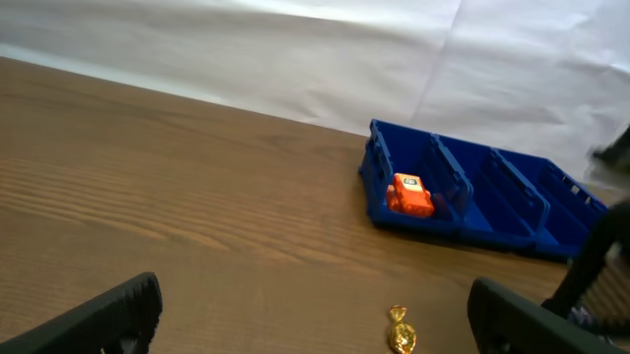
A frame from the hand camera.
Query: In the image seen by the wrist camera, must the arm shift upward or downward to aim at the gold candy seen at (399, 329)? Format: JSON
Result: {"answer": "down"}
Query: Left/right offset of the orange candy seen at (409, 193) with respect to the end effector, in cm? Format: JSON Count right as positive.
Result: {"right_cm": 10.7}
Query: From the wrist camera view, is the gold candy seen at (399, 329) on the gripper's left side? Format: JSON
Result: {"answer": false}
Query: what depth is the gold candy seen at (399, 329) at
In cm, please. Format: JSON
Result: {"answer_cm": 27.2}
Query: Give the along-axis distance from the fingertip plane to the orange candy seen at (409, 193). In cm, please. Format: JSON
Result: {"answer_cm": 28.1}
